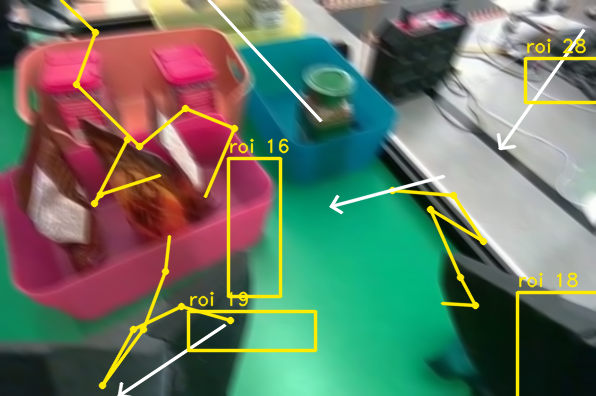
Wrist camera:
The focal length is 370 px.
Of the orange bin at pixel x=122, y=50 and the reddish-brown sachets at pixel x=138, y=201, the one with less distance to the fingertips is the reddish-brown sachets.
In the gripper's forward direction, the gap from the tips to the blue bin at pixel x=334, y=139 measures ten inches.
